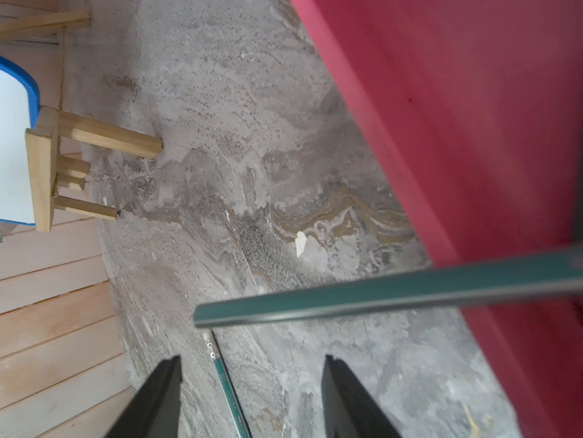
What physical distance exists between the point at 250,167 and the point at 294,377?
11.3 centimetres

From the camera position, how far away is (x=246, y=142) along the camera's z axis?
0.570 ft

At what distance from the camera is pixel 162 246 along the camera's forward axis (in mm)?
297

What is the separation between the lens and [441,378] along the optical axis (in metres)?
0.123

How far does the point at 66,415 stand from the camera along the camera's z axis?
0.538 meters

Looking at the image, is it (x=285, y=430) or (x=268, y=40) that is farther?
(x=285, y=430)

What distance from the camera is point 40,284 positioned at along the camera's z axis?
0.518 metres

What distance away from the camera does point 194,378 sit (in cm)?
29.7

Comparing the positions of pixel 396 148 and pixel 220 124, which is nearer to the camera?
pixel 396 148

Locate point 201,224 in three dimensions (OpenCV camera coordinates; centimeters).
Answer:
(-6.9, 0.3, 23.1)

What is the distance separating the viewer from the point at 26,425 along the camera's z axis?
0.500 meters

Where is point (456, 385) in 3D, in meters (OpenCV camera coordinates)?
(0.055, 0.052, 0.119)

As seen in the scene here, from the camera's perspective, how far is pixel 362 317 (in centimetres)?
14.1

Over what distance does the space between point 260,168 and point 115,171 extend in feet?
0.937

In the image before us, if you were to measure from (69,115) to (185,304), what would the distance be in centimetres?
17.2

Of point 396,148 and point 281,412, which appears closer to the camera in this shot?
point 396,148

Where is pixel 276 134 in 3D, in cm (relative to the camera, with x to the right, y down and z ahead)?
(-0.8, -4.0, 15.5)

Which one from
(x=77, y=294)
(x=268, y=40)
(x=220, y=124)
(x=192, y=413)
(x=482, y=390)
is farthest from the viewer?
(x=77, y=294)

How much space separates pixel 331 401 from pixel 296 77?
115 millimetres

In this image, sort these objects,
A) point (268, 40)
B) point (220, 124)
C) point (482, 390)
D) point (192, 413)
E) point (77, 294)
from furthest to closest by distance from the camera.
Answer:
1. point (77, 294)
2. point (192, 413)
3. point (220, 124)
4. point (268, 40)
5. point (482, 390)

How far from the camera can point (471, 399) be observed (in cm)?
11.7

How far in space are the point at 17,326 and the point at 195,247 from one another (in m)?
0.484
